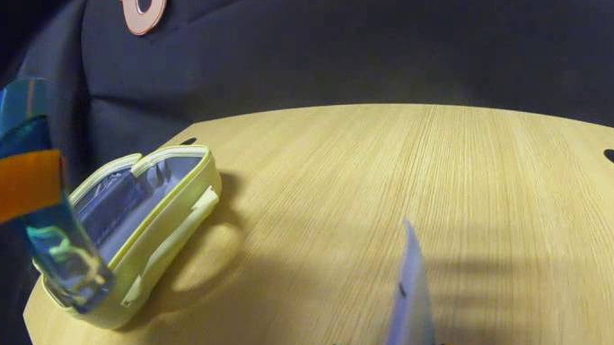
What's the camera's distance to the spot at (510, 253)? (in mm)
189 mm

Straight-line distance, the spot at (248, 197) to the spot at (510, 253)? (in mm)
317 mm

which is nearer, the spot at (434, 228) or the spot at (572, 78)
The spot at (434, 228)

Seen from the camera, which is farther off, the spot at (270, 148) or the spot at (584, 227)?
The spot at (270, 148)

